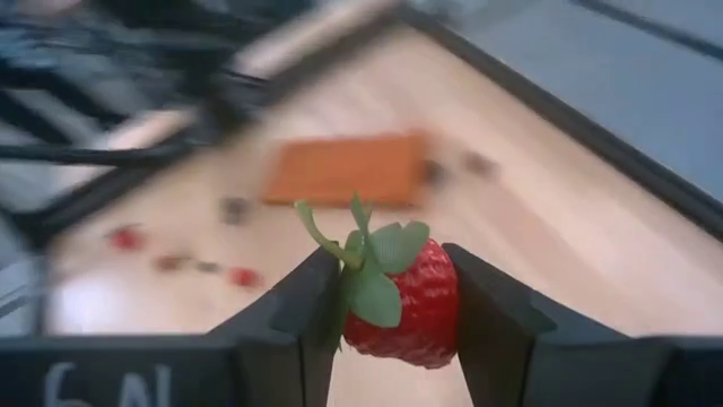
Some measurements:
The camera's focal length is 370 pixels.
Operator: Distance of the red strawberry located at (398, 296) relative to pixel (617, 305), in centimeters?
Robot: 31.2 cm.
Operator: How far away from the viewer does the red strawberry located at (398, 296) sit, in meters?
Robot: 0.082 m.
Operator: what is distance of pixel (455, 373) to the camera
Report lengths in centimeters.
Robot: 33.1 cm.
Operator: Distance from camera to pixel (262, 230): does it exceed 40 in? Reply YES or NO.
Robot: NO.
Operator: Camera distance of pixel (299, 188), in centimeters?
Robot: 49.8 cm.
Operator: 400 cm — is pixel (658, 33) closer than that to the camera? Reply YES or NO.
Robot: YES.
